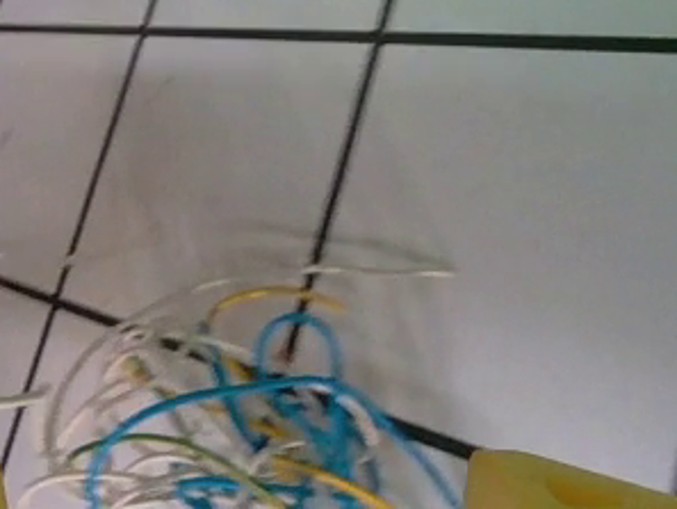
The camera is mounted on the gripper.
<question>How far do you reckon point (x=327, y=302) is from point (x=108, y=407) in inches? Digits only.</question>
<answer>3.1</answer>
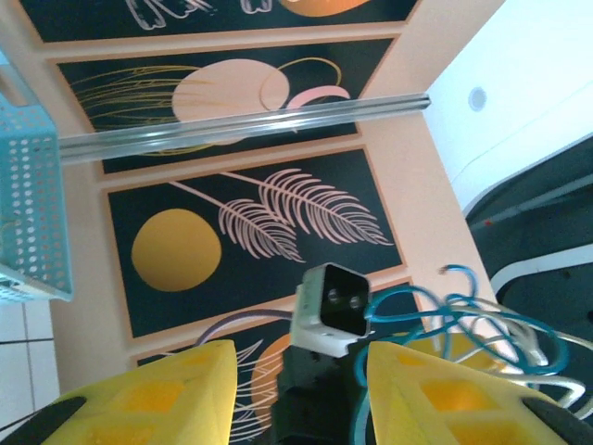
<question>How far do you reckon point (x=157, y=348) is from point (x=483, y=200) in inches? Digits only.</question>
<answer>92.8</answer>
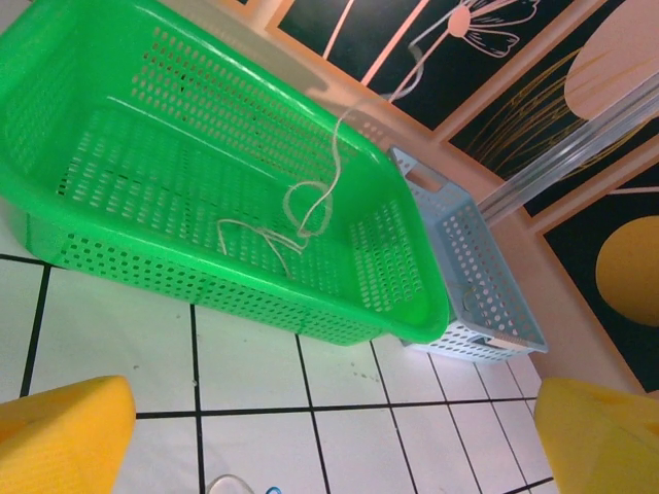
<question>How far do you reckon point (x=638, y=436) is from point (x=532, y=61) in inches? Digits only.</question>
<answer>25.9</answer>
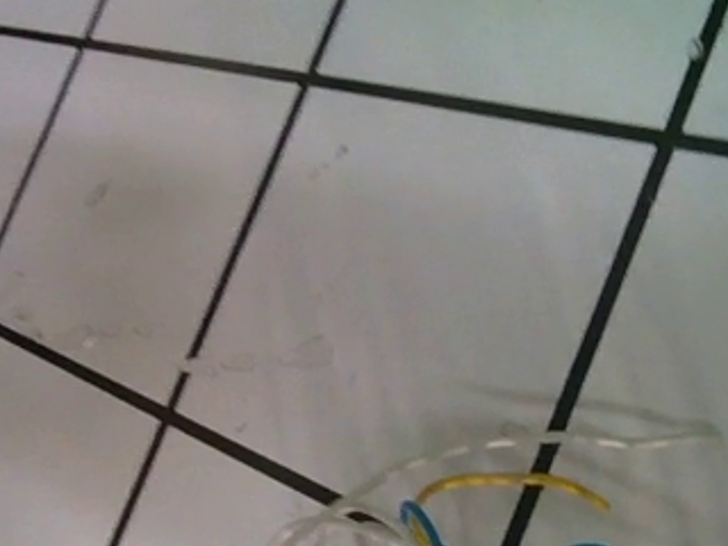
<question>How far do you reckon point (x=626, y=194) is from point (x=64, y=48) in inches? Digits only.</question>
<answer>8.1</answer>
